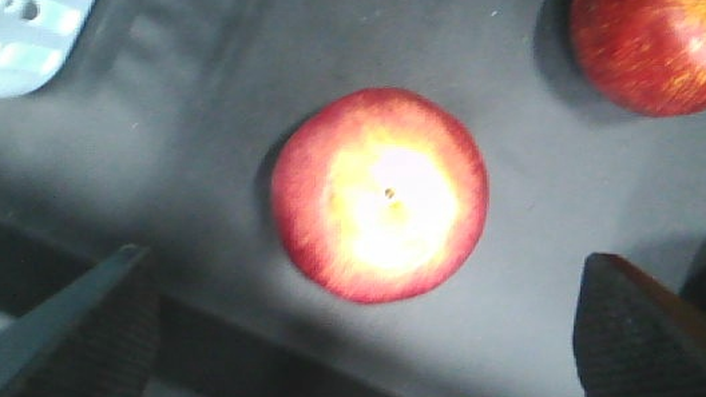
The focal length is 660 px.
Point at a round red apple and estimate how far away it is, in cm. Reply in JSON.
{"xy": [379, 189], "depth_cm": 22.4}
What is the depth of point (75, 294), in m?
0.096
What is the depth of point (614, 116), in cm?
30.3
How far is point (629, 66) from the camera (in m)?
0.242
